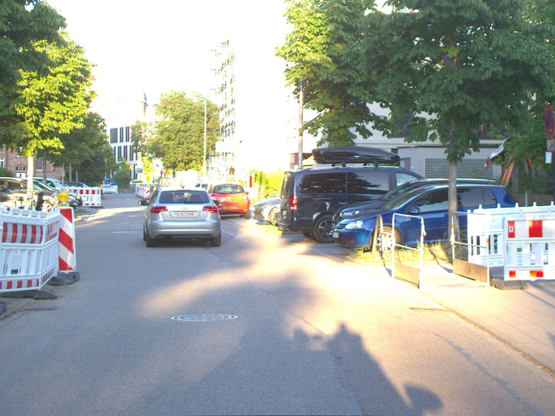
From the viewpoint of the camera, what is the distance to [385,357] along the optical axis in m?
10.8

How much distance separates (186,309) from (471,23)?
10482 mm

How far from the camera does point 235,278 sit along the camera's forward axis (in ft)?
62.4

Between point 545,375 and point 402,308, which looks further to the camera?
point 402,308

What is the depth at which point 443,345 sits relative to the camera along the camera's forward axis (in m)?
11.8

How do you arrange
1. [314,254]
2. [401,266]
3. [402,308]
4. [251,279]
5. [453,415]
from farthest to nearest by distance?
[314,254] → [401,266] → [251,279] → [402,308] → [453,415]

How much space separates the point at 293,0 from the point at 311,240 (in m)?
9.44

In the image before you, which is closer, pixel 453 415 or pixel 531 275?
pixel 453 415

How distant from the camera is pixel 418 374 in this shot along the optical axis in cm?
981

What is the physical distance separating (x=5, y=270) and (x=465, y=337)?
5.73 meters

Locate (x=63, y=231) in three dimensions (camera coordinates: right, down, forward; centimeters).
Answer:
(-348, 39, 1936)

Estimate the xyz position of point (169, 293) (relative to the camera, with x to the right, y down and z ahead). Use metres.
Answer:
(-1.54, 1.21, 16.83)

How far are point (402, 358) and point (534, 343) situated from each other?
1.90m

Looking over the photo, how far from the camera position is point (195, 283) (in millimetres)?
18460

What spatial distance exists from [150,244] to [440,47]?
9.04 meters

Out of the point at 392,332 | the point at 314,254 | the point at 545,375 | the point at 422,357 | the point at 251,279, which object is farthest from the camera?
the point at 314,254

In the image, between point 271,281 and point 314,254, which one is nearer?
point 271,281

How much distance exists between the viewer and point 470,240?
23749 mm

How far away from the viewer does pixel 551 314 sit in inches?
568

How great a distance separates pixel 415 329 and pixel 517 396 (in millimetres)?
4106

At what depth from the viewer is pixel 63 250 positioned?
1824 centimetres

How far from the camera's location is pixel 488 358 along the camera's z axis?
36.0 ft

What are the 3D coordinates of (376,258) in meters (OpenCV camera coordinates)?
(1.92, 0.98, 23.14)
